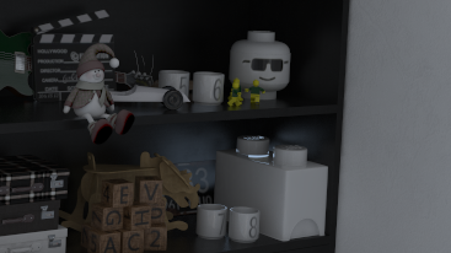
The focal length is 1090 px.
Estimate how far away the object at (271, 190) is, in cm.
256.9
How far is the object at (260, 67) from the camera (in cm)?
253.9
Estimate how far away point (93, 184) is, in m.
2.393
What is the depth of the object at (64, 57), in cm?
237.3
